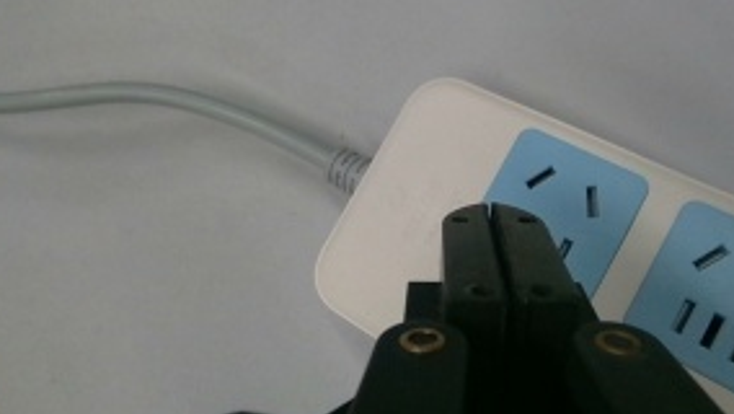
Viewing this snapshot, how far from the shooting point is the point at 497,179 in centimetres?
13.7

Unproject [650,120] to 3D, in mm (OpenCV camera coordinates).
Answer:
(81, -25, 153)

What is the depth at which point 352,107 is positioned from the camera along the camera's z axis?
0.192 meters

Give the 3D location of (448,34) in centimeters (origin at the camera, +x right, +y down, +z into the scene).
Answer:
(2.7, -5.7, 18.5)

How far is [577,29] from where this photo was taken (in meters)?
0.168

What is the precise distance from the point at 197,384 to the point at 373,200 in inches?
3.63

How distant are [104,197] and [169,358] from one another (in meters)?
0.069

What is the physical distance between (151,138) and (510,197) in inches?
5.83

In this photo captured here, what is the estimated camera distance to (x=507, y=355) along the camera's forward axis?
7.2 cm

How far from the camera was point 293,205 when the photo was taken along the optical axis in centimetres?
19.3

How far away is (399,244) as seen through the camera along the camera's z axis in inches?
5.67

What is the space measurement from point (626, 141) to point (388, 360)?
121 mm

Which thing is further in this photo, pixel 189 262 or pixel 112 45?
pixel 112 45

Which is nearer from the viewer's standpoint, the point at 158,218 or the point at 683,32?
the point at 683,32

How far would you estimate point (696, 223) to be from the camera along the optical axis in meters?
0.117

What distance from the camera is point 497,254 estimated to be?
0.084m

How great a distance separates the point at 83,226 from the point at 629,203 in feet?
0.644

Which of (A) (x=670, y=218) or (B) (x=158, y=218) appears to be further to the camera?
(B) (x=158, y=218)

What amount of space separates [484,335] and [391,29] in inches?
5.70

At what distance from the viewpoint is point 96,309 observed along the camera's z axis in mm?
215

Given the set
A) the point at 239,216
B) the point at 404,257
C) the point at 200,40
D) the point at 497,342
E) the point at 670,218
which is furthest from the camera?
the point at 200,40

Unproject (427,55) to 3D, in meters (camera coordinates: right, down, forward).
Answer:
(0.021, -0.050, 0.186)

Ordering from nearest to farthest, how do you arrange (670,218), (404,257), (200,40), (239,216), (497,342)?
(497,342) → (670,218) → (404,257) → (239,216) → (200,40)
